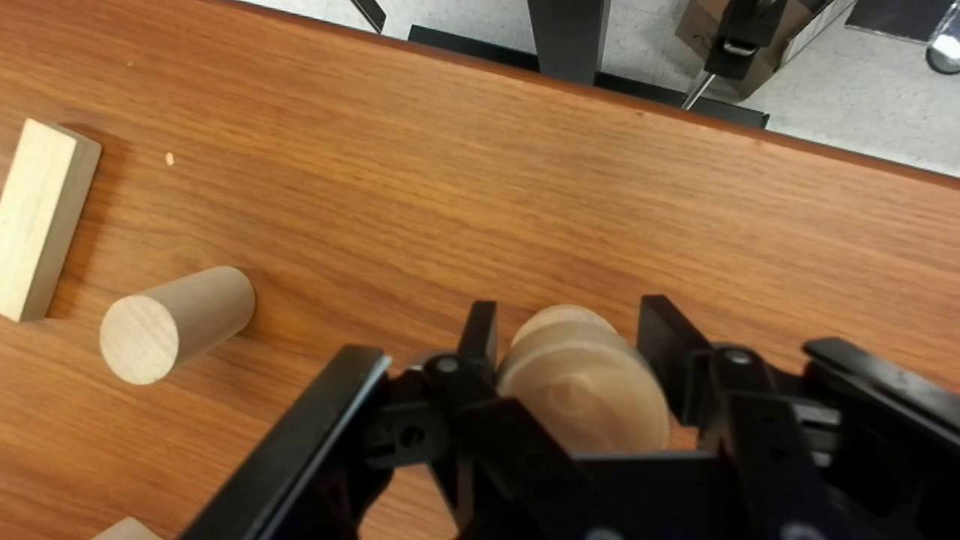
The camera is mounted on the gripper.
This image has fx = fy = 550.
The longest visible dimension of the upright wooden cylinder is 6.7 cm.
The estimated width of the upright wooden cylinder is 3.0 cm.
In this image, the depth of the flat block is roughly 25.7 cm.
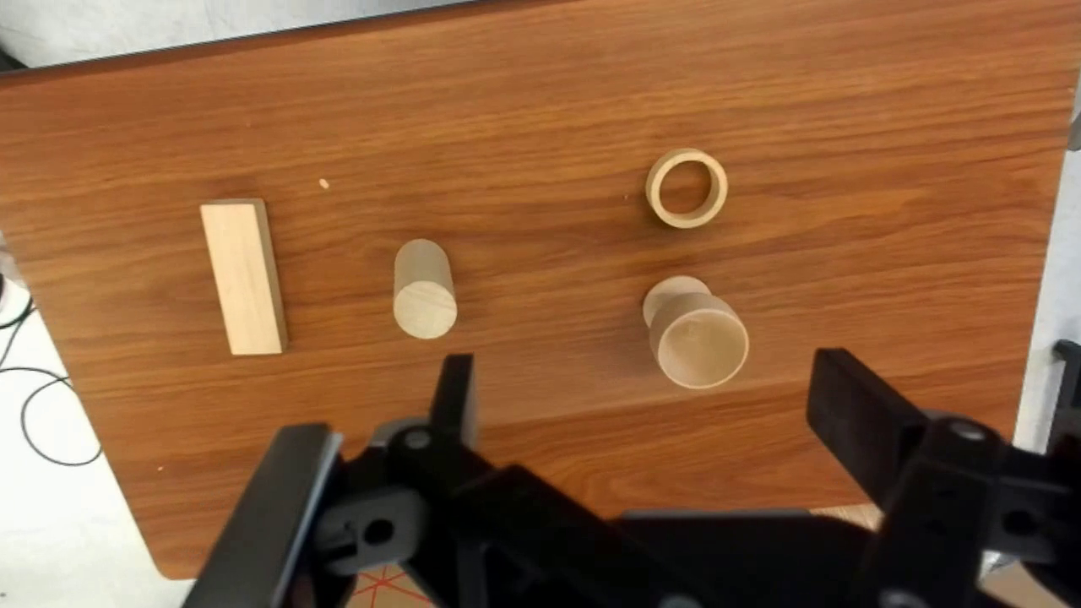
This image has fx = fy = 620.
The longest visible dimension of the block is 9.4 cm.
In this image, the depth of the cylinder is roughly 31.0 cm.
